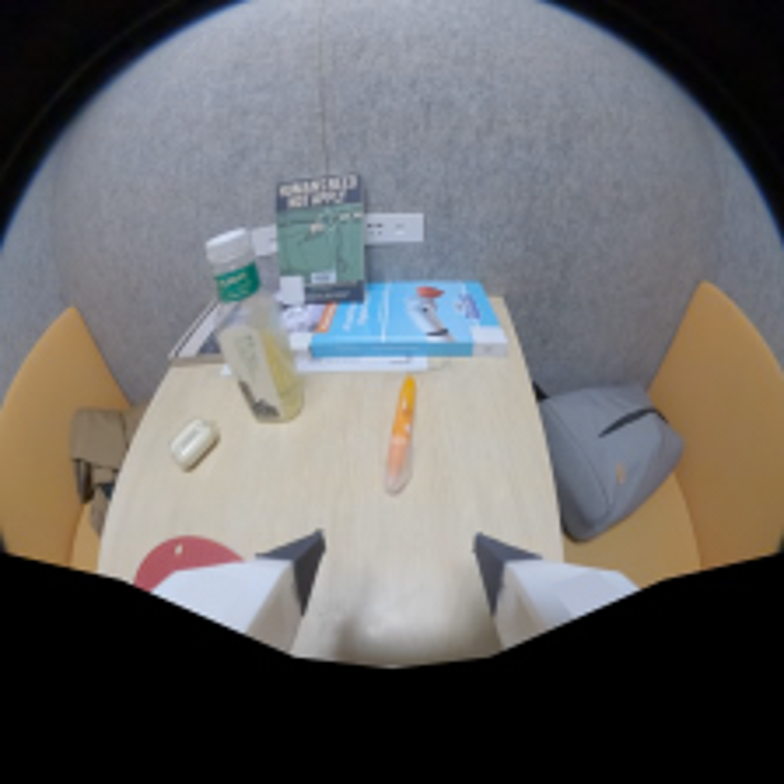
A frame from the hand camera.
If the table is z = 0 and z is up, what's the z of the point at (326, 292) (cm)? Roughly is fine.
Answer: 4
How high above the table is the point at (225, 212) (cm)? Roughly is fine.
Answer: 20
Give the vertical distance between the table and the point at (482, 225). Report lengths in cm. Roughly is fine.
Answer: 14
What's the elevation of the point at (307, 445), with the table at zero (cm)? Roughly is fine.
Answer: 0
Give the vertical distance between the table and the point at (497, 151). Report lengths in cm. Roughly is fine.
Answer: 27
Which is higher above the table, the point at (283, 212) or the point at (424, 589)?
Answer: point at (283, 212)
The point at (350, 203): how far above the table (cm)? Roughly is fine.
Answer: 18
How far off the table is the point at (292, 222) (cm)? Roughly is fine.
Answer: 16
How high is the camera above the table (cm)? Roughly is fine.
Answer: 24
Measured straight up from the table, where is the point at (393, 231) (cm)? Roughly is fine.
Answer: 12
